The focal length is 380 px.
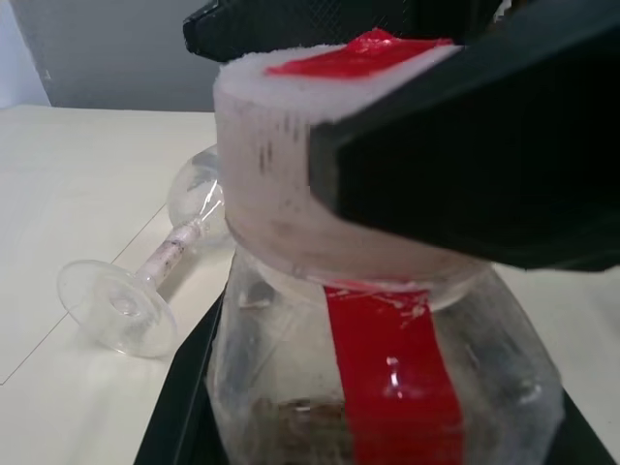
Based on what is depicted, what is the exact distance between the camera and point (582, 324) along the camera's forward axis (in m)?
0.23

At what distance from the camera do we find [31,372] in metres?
0.21

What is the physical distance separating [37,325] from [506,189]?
28.6 cm

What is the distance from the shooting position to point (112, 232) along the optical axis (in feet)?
1.06

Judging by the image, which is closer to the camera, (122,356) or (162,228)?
(122,356)

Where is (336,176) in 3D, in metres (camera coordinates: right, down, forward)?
(0.003, -0.007, 0.048)

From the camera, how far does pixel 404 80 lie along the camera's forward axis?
0.05 meters

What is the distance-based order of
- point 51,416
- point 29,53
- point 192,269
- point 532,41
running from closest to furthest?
point 532,41 → point 51,416 → point 192,269 → point 29,53

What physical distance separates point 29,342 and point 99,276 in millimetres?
70

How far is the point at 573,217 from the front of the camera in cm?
4.8

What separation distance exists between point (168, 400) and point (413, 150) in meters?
0.05

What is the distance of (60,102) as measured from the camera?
74.1 centimetres

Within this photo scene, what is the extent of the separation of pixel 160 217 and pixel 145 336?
139mm

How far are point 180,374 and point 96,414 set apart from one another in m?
0.17

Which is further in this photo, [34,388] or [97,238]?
[97,238]

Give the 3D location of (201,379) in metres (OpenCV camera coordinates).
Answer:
(-0.018, 0.024, 0.062)

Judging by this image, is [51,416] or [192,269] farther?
[192,269]

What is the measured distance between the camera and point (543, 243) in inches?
2.03

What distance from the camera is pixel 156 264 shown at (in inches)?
9.82

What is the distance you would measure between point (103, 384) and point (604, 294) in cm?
31.7

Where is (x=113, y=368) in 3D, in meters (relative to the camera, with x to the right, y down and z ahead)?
(-0.112, 0.077, 0.216)

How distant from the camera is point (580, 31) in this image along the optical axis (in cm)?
4.0

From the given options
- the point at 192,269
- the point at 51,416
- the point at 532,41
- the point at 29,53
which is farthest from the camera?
the point at 29,53
